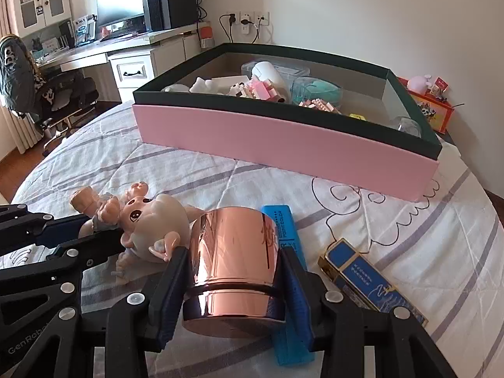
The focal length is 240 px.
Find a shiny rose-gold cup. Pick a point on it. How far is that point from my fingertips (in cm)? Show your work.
Where the fingertips would meet: pixel (234, 259), depth ≈ 12.9 cm
Shiny rose-gold cup: pixel (233, 298), depth ≈ 8.1 cm
Forward = object depth - fingertip depth = 8.1 - 12.9 = -4.8 cm
Right of the fingertips ≈ -0.1 cm
Down from the fingertips ≈ 0.1 cm
Total distance = sqrt(forward^2 + right^2 + down^2) = sqrt((-4.8)^2 + (-0.1)^2 + 0.1^2) = 4.8 cm
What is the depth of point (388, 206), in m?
0.163
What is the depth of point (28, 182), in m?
0.202
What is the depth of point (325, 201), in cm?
17.2
